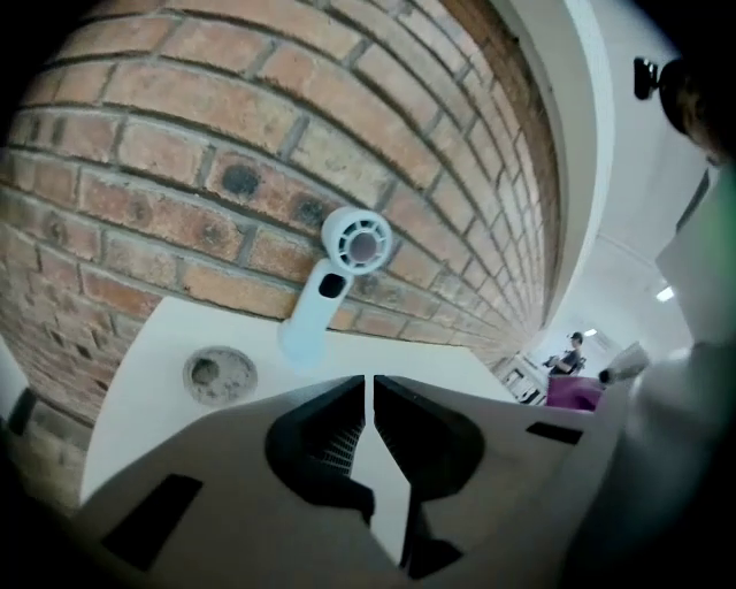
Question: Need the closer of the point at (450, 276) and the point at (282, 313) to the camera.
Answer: the point at (282, 313)

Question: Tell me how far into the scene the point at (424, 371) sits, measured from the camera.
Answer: 12.5 inches

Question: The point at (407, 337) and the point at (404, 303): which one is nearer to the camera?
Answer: the point at (404, 303)

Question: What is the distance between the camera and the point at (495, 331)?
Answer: 29.2 inches

